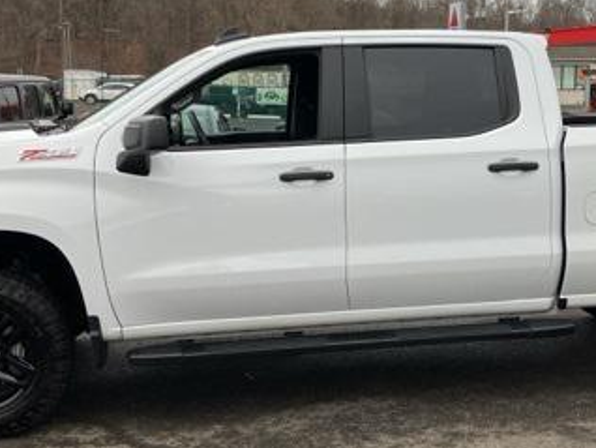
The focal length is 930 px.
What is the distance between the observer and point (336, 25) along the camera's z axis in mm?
77963

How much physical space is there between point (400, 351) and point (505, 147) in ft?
6.47

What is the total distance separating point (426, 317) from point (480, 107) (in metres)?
1.15

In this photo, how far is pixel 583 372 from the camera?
5695mm

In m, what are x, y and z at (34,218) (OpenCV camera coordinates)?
(-1.25, -0.03, 4.58)

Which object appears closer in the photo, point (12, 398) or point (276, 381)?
point (12, 398)

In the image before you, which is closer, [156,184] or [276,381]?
[156,184]

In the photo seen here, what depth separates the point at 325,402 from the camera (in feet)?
17.3

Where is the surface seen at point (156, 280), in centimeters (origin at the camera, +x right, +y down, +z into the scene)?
(-69, 27, 468)

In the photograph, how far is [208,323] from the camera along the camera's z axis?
15.7 feet

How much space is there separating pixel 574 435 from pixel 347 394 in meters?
1.33

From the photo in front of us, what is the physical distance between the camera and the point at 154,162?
4626 millimetres

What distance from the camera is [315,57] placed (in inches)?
192

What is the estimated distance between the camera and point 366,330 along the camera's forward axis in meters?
4.95

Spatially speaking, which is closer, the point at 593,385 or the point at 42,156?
the point at 42,156

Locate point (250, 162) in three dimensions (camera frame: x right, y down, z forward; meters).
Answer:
(-0.23, -0.31, 4.67)

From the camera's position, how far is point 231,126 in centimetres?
497

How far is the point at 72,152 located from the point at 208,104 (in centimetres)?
74

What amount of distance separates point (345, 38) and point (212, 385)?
2195 mm

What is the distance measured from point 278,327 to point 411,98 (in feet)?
4.52

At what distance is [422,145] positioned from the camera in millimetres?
4764
